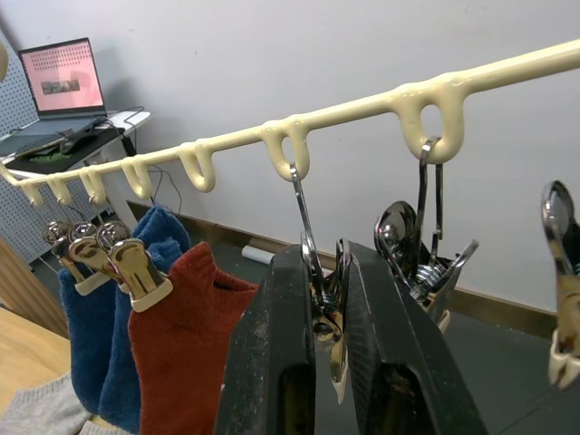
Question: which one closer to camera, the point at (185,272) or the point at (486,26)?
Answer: The point at (185,272)

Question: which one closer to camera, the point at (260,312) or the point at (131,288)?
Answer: The point at (260,312)

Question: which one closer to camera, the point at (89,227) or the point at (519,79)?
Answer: The point at (519,79)

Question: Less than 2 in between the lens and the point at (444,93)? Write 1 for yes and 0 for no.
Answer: 0

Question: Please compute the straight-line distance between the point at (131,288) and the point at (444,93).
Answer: 5.4 in

